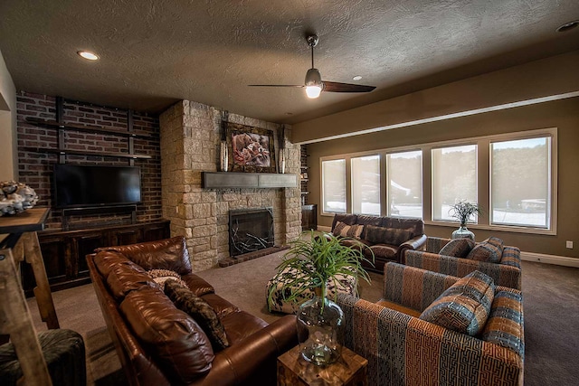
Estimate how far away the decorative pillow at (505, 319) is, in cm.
127.7
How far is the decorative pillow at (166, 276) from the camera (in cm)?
232.0
